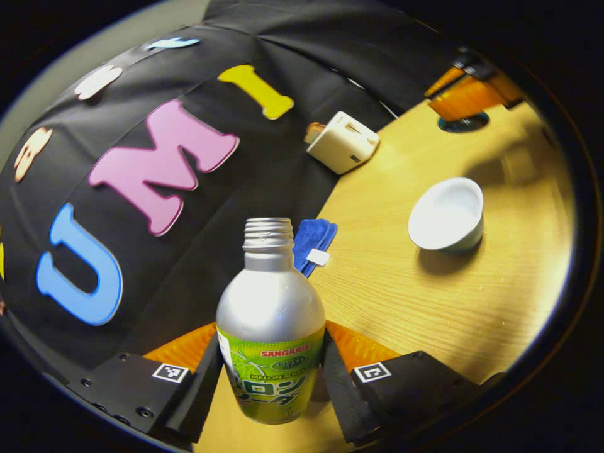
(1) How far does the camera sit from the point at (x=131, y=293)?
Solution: roughly 33.4 cm
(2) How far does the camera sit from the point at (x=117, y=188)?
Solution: roughly 33.0 cm
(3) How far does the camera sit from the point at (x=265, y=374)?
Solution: roughly 7.7 cm
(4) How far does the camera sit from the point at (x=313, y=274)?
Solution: roughly 43.2 cm
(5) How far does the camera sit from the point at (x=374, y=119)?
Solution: roughly 74.7 cm
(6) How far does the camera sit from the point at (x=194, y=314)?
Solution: roughly 42.0 cm
